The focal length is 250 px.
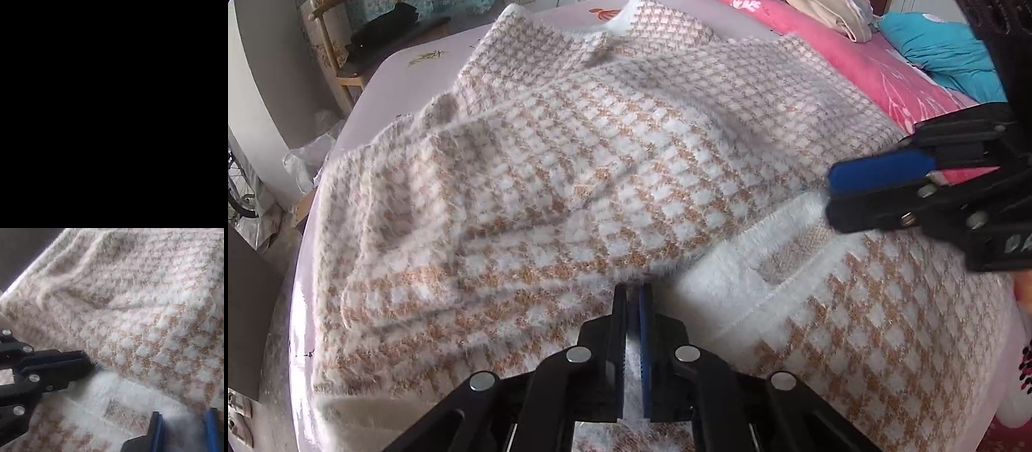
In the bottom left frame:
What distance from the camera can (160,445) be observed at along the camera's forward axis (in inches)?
3.98

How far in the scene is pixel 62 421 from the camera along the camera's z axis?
0.157 meters

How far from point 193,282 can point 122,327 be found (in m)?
0.059

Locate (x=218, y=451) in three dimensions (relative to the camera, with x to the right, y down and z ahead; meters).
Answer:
(0.036, 0.040, 0.077)

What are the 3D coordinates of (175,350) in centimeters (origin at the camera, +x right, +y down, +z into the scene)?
(3.6, 0.6, 14.1)

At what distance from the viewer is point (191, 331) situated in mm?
144

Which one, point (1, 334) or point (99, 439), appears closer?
point (99, 439)

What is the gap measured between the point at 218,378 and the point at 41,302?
0.554 feet

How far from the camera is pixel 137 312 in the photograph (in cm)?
17.9

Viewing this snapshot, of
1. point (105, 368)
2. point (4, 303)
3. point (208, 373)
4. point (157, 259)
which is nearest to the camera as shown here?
point (208, 373)

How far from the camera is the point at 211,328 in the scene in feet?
0.463

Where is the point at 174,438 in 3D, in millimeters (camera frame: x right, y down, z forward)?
(30, 50, 119)

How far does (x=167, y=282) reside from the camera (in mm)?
187

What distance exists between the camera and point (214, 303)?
0.146 metres

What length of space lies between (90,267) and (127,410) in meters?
0.156

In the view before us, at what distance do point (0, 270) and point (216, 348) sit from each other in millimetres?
1501

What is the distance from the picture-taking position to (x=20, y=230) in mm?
1259

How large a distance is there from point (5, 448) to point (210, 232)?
0.242 meters

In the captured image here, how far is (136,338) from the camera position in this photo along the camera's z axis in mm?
158

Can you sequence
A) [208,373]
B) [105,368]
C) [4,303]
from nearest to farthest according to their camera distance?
[208,373]
[105,368]
[4,303]

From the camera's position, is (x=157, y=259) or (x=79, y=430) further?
(x=157, y=259)

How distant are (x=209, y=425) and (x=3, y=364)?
0.145 metres

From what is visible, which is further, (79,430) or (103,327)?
(103,327)
